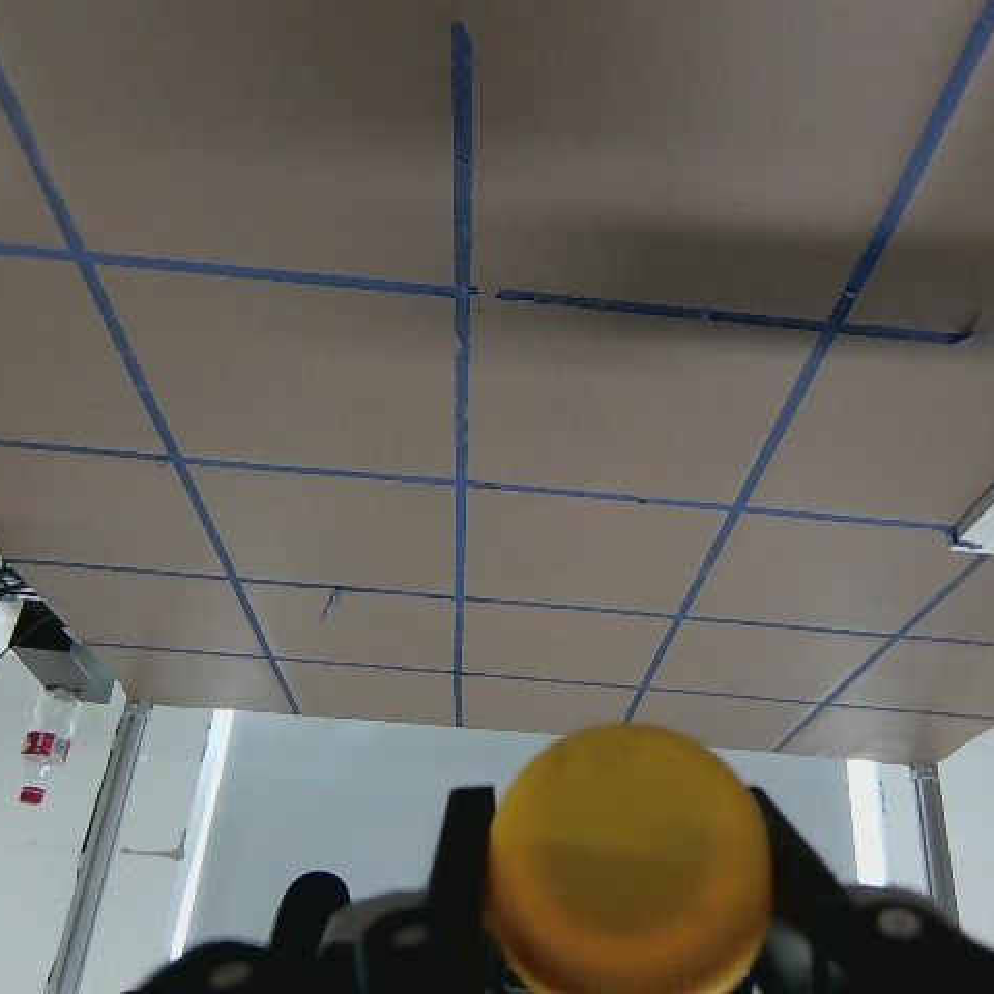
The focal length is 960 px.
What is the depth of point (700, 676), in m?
1.198
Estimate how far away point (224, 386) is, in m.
0.709
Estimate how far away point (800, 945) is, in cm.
12.5
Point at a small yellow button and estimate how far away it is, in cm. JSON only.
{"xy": [628, 843], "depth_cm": 12.7}
